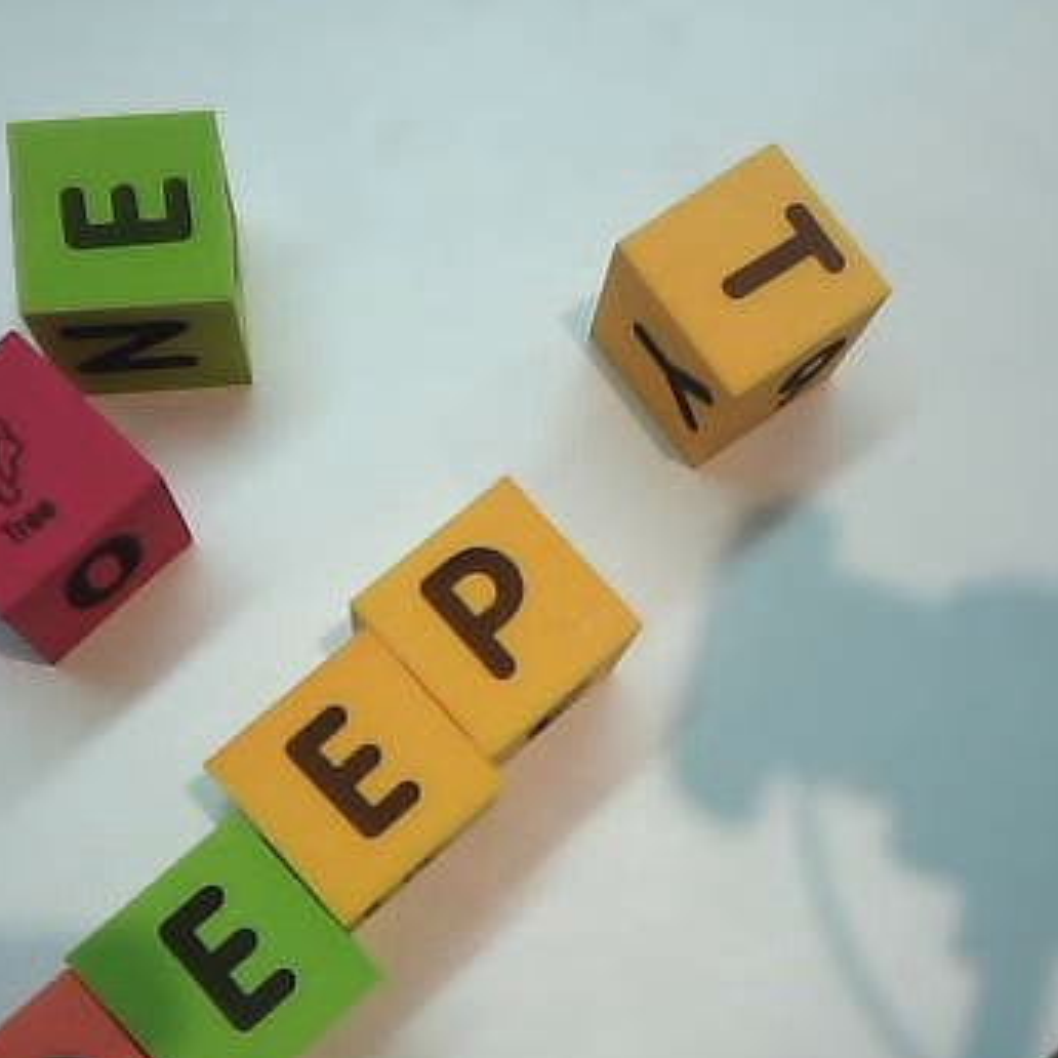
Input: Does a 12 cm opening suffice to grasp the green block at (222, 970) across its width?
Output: Yep.
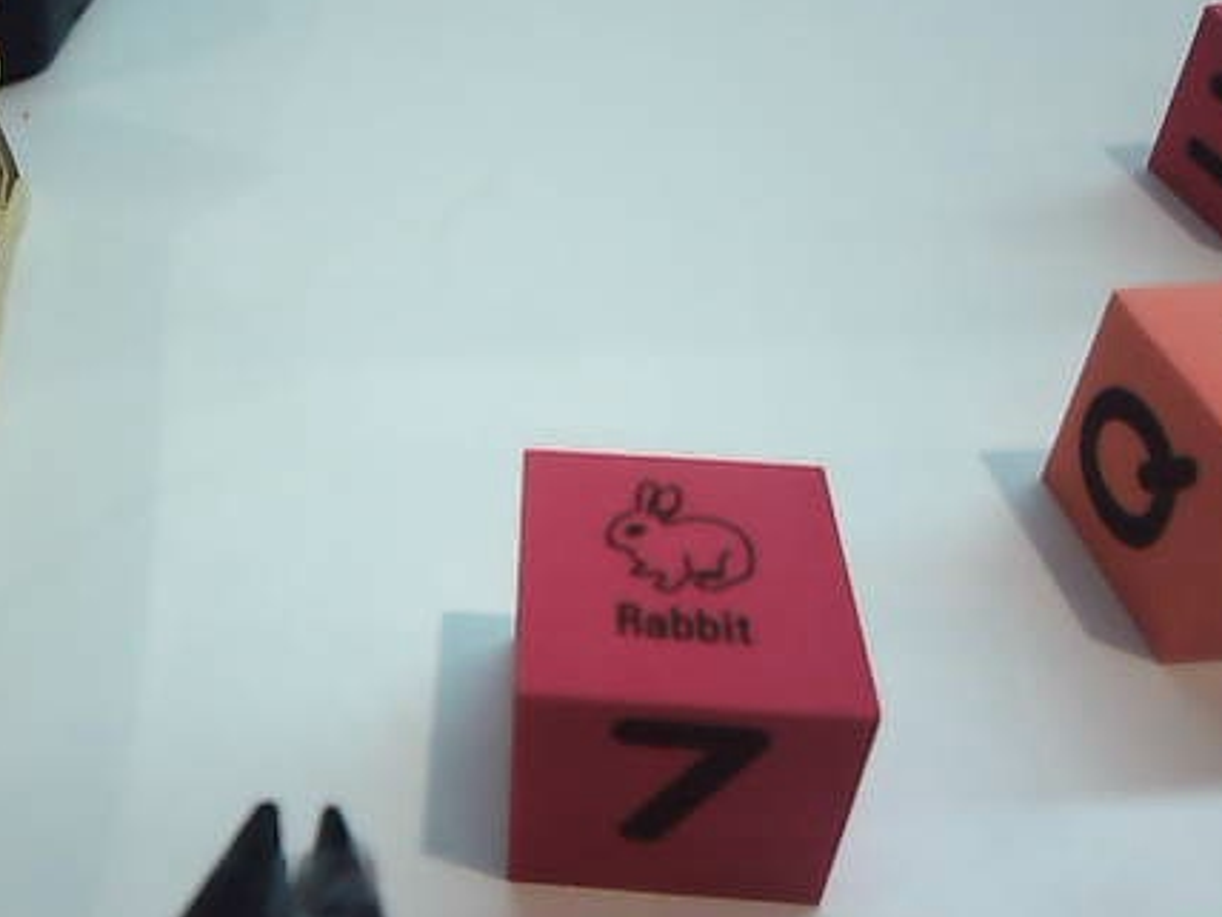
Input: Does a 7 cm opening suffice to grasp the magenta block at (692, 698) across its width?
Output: Yep.
